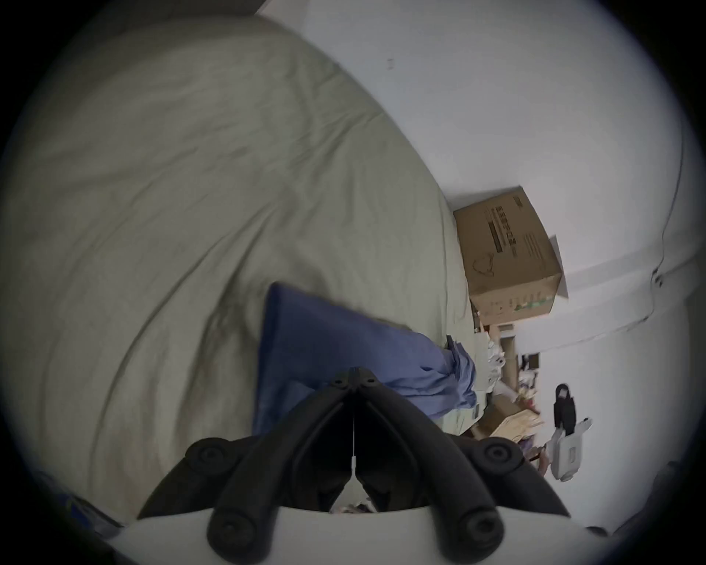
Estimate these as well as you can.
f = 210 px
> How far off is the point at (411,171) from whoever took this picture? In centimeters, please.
About 58.7 cm
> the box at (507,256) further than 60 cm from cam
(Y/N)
Y
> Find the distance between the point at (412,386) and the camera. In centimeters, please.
About 29.3 cm
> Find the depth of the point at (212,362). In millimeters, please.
About 125 mm
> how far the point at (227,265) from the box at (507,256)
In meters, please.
About 1.117 m
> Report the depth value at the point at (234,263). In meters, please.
About 0.155 m
